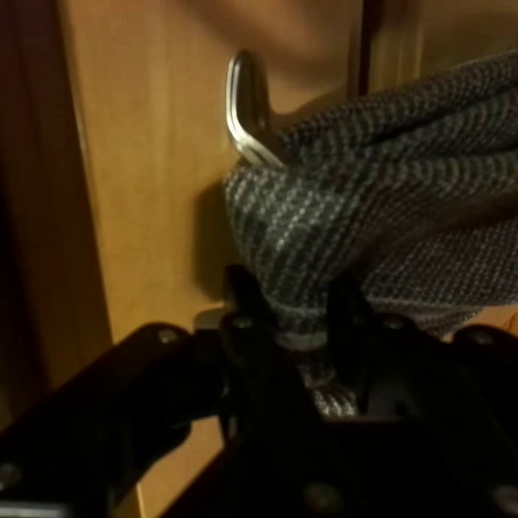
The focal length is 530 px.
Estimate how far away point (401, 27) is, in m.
0.222
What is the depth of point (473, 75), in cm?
18.7
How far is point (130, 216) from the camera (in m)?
0.140
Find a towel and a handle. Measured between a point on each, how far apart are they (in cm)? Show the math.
Towel: pixel (435, 195), depth ~ 15.5 cm
Handle: pixel (240, 119), depth ~ 15.5 cm
Offset in the image plane ~ 6.2 cm
Depth offset = 15.5 - 15.5 = 0.0 cm
Straight-line distance = sqrt(offset in the image plane**2 + depth offset**2) = sqrt(6.2**2 + 0.0**2) = 6.2 cm
